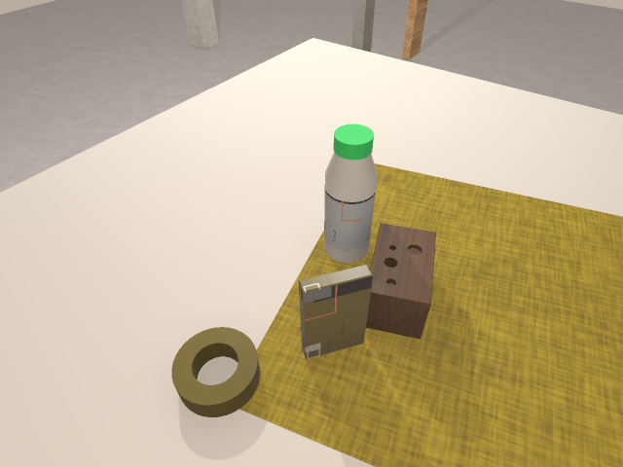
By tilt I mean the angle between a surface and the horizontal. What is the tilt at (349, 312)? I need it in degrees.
approx. 90°
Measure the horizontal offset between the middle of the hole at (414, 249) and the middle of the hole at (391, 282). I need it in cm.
approx. 4.0 cm
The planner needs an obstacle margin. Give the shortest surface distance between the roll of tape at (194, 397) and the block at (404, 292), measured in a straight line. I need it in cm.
approx. 8.4 cm
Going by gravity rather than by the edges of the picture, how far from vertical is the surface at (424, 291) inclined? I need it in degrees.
approx. 90°
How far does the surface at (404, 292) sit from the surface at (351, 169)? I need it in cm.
approx. 9.9 cm
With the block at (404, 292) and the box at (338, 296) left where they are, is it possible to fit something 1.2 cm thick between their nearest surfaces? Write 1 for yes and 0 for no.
0
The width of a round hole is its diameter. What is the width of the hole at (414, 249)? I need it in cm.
approx. 1.2 cm
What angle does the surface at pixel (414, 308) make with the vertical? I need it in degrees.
approx. 0°
